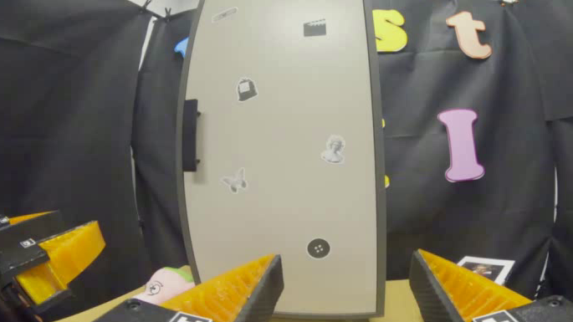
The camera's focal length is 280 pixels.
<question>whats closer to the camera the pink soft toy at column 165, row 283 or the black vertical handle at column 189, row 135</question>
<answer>The black vertical handle, by the look of it.</answer>
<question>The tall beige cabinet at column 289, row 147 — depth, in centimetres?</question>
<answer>About 44.4cm from the camera.</answer>
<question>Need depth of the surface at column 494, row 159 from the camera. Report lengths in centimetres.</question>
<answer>Looks like 78.9cm.</answer>
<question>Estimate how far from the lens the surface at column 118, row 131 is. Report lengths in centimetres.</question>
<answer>About 110.9cm from the camera.</answer>
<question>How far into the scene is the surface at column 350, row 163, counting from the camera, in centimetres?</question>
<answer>It's 41.9cm away.</answer>
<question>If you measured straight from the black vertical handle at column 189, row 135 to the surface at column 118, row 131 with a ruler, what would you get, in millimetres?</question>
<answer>922mm</answer>
